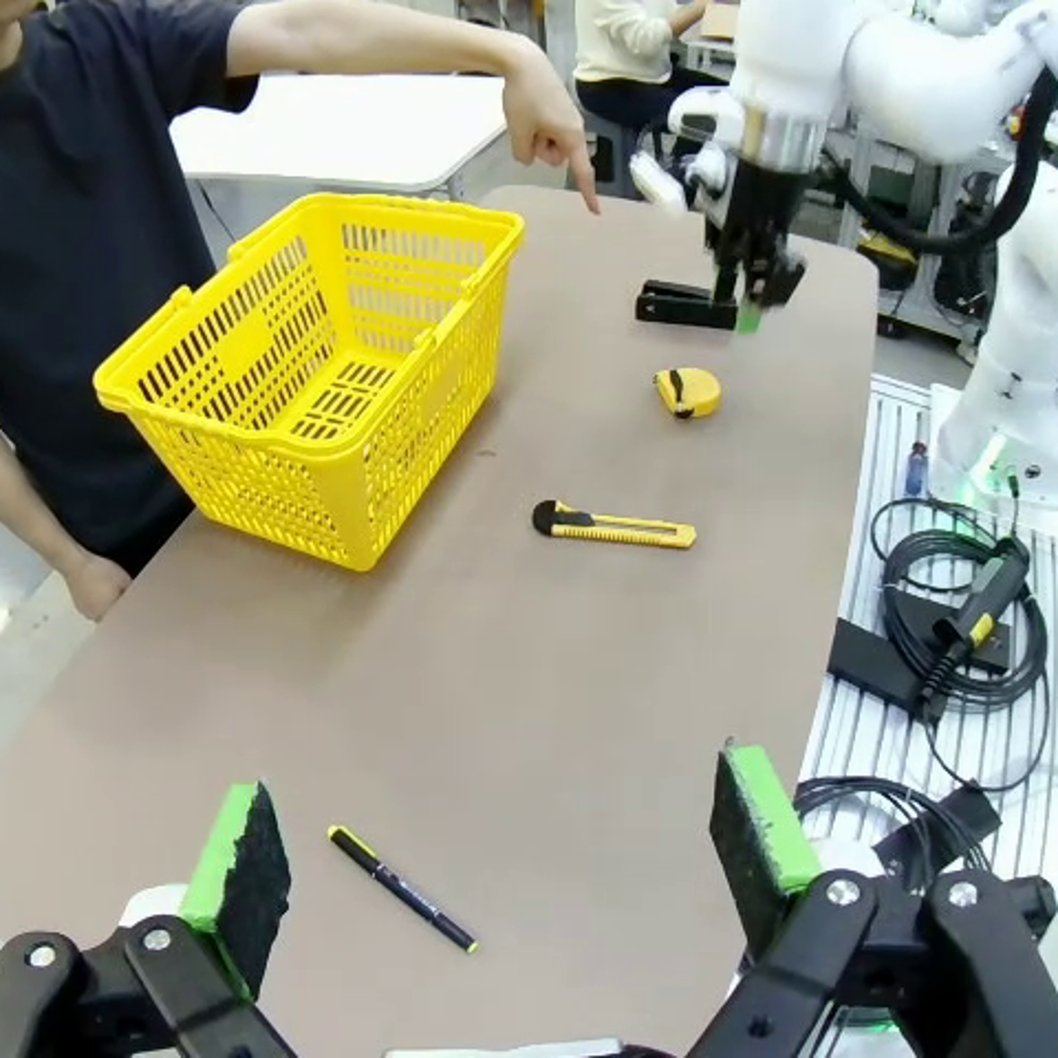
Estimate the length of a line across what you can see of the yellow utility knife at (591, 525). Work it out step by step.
True size ≈ 14.2 cm
Edge pixels: (534, 515), (693, 544)
Size in pixels = √((693 - 534)² + (544 - 515)²) = 162 px
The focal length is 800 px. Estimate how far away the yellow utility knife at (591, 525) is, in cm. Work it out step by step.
Depth = focal length · true size / size in pixels = 800 · 14.2 / 162 = 70.1 cm
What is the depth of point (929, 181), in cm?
212.4
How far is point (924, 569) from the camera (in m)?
0.80
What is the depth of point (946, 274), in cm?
199.7
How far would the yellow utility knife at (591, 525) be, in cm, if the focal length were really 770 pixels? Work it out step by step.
Depth = focal length · true size / size in pixels = 770 · 14.2 / 162 = 67.5 cm
